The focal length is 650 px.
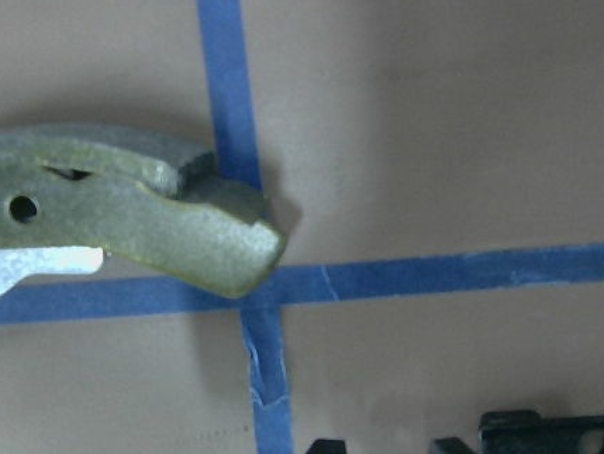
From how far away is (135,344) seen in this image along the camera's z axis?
172 millimetres

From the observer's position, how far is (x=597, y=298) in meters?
0.162

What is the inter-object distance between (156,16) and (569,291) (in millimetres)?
121

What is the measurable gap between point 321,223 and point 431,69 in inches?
1.78

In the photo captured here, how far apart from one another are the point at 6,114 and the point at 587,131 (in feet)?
0.457

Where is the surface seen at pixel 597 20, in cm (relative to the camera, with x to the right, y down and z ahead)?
(6.8, -4.8, 14.8)

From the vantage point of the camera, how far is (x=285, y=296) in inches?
6.57

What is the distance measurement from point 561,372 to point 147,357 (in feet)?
0.356

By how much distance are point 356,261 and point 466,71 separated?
0.174ft

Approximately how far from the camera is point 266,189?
161 mm

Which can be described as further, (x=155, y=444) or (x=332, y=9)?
(x=155, y=444)

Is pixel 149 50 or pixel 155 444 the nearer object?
pixel 149 50

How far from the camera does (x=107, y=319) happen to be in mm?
171

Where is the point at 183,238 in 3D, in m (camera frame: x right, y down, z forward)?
(-0.026, 0.003, 0.143)

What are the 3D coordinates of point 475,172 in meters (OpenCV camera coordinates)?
(0.042, -0.013, 0.157)

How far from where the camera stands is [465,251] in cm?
16.2

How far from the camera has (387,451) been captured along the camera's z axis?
0.575 ft

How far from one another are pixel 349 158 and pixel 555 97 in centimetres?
5.1

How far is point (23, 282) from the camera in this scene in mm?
170

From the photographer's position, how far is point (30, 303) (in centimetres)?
17.1
